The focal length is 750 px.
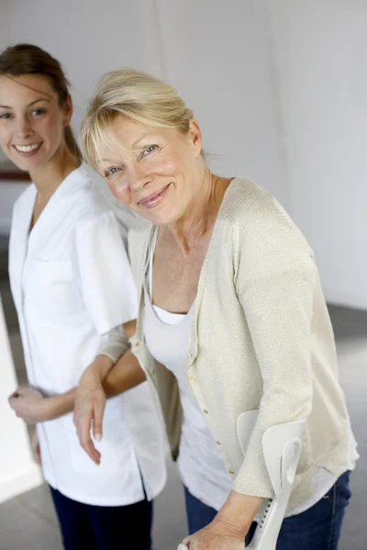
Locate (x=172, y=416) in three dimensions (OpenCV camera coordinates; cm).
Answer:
(-2, 24, 126)

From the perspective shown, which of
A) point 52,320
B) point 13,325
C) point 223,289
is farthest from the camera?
point 13,325

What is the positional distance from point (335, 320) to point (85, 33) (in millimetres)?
1271

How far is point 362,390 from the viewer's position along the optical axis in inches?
86.5

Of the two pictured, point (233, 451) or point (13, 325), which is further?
point (13, 325)

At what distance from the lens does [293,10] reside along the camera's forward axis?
6.56ft

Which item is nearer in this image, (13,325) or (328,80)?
(328,80)

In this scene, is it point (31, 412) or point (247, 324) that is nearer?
point (247, 324)

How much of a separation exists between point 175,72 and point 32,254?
110cm

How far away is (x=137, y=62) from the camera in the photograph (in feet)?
8.02

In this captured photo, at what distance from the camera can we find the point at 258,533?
987 millimetres

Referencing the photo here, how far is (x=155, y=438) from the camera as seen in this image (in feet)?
5.03

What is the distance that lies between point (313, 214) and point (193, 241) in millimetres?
1091

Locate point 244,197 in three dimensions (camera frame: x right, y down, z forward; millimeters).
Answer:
(81, -103, 995)

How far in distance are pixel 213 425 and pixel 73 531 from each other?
62 cm

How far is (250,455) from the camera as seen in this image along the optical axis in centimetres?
97

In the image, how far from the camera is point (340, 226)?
2.13 metres

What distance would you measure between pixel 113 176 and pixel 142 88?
0.14 metres

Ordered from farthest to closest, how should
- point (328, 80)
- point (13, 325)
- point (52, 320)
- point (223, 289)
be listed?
1. point (13, 325)
2. point (328, 80)
3. point (52, 320)
4. point (223, 289)

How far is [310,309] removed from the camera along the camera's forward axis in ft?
3.14

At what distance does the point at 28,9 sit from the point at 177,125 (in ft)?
5.76

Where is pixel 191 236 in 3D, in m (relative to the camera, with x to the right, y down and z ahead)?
(0.01, -0.06, 1.13)

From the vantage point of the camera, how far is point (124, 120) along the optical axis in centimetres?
102
